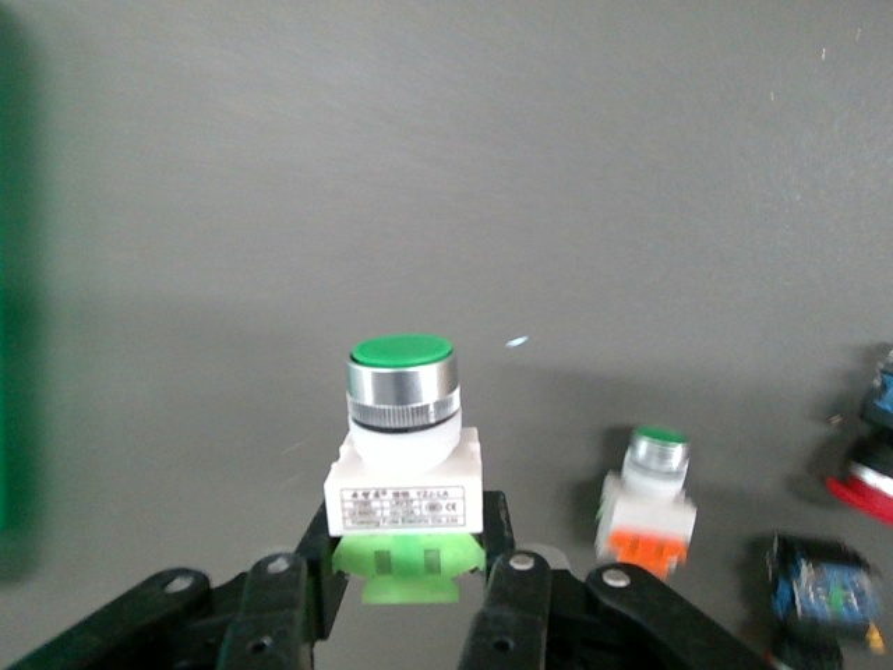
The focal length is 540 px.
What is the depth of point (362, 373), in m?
0.128
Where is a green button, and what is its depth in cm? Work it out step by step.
Location: (410, 349)
Endpoints: (352, 351), (451, 351)
Size in pixels = 451 - 352 = 99 px
True size ≈ 2.5 cm
Distance = focal length × true size / size in pixels = 540 × 2.5 / 99 = 13.6 cm
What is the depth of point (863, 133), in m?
0.231
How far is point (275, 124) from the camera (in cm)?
25.8
